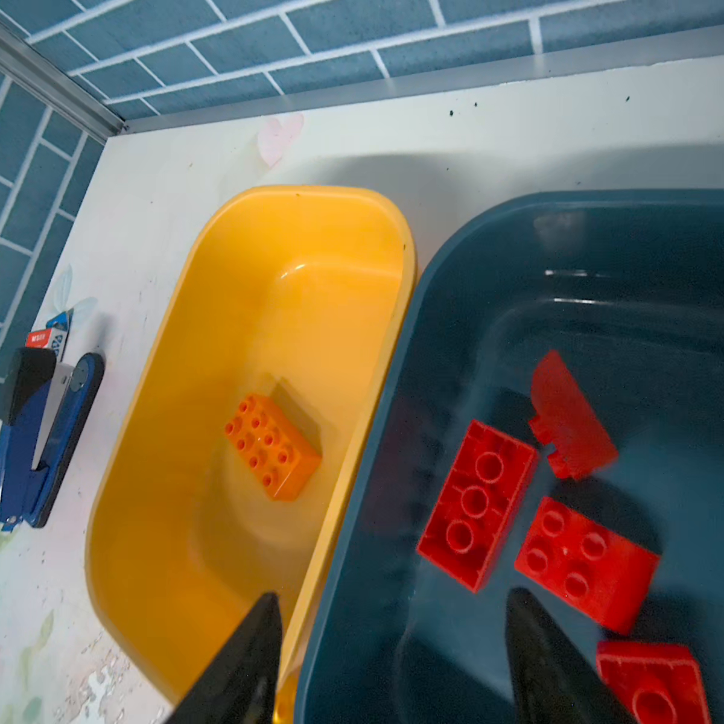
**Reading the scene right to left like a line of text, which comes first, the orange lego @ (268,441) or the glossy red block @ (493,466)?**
the glossy red block

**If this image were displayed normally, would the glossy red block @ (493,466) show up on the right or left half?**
right

